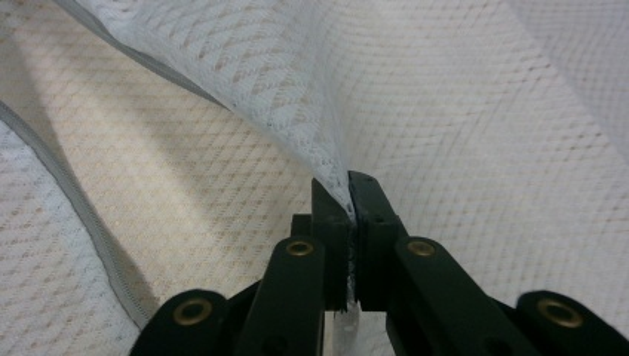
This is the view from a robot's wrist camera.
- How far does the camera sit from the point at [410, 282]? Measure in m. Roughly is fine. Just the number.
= 0.06
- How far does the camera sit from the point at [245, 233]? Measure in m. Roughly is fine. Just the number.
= 0.14
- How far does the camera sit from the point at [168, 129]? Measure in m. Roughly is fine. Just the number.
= 0.14
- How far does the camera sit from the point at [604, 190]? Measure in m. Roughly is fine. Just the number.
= 0.17
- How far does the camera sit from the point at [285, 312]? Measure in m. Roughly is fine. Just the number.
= 0.05
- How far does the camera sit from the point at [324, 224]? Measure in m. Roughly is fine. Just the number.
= 0.08
